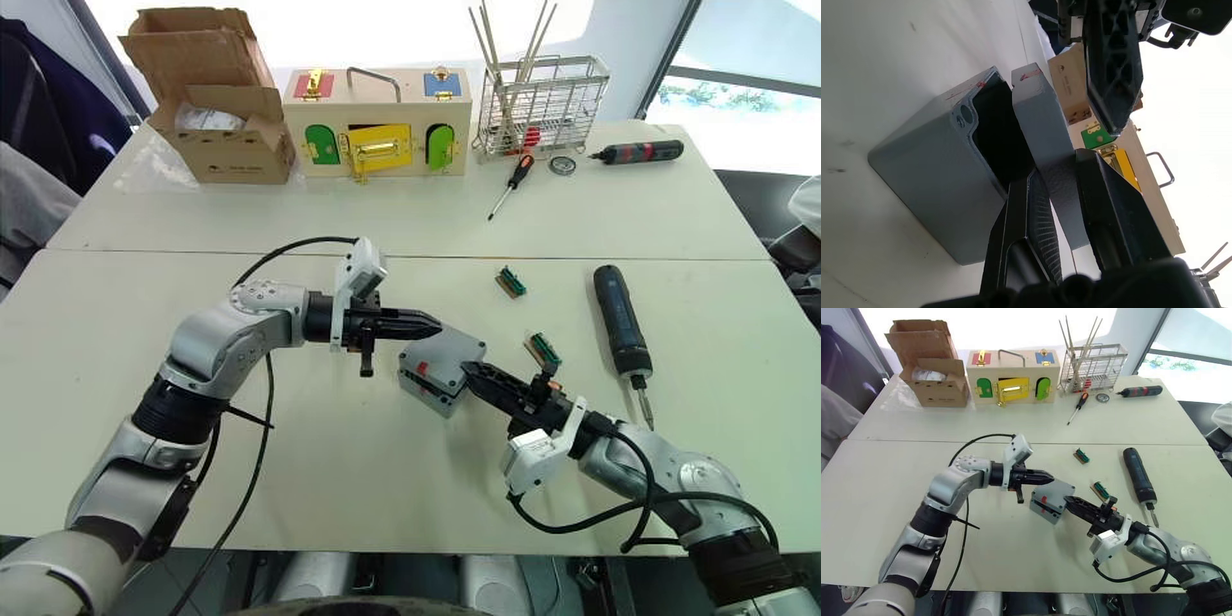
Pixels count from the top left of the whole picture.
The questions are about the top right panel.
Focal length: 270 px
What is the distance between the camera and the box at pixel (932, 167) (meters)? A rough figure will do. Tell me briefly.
The depth is 0.10 meters.
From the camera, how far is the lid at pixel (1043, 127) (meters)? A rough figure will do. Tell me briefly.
About 0.09 meters from the camera.
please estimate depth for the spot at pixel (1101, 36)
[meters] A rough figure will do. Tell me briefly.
Roughly 0.13 meters.
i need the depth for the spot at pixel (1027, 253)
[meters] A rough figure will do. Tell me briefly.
Around 0.06 meters.
